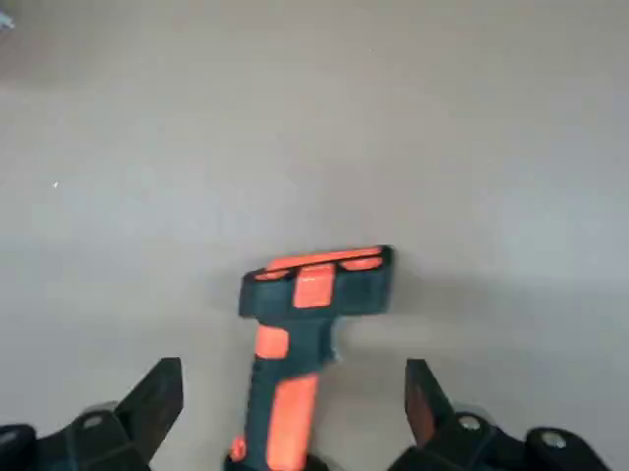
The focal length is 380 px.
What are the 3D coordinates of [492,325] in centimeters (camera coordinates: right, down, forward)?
(13.8, 6.6, 29.6)

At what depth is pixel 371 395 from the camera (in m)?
0.300

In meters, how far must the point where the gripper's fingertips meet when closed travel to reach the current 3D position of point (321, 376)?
0.158

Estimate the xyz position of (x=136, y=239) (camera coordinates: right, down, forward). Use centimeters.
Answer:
(-14.7, -0.1, 31.0)

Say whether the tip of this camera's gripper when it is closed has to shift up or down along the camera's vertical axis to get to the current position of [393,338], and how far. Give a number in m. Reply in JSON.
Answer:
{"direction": "down", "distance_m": 0.026}

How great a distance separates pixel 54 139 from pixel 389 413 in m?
0.352

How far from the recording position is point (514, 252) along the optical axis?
0.297 m

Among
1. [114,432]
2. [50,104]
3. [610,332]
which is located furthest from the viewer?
[50,104]

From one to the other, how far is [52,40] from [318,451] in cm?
40.1

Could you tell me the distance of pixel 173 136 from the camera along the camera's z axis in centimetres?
31.0

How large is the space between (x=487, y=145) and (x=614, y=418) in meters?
0.231

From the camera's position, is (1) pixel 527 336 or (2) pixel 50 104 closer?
(1) pixel 527 336

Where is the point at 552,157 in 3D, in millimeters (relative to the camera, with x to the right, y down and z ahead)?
(187, -66, 298)

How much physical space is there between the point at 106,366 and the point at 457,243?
0.299 metres

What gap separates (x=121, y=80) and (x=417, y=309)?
30.5cm

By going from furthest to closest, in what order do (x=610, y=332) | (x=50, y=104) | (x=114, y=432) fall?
(x=50, y=104) → (x=610, y=332) → (x=114, y=432)

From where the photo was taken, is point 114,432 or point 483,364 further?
point 483,364

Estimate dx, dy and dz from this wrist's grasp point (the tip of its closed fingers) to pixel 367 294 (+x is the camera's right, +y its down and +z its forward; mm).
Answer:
(39, -18, 74)

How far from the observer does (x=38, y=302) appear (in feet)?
1.016

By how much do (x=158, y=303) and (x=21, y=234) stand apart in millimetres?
129

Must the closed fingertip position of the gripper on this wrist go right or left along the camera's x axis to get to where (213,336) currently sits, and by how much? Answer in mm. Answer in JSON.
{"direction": "left", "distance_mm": 74}

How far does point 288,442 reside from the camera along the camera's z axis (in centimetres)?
25.5

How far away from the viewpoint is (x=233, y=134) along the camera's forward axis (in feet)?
1.013

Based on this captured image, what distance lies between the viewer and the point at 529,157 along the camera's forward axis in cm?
29.9

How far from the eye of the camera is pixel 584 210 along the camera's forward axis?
11.65 inches

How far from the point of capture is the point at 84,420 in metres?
0.096
